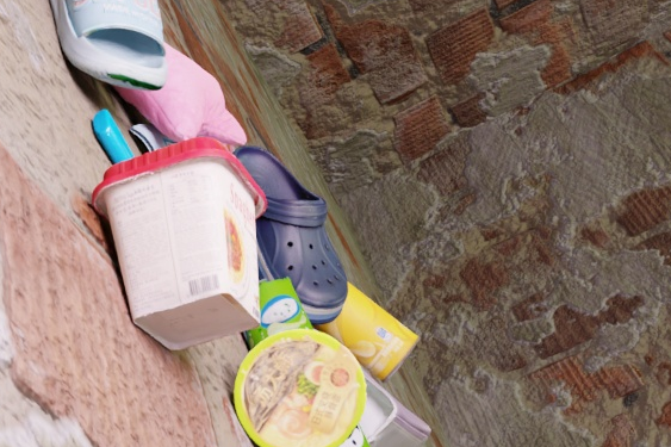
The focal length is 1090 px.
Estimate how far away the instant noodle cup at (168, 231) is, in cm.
81.7
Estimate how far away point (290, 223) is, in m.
1.181
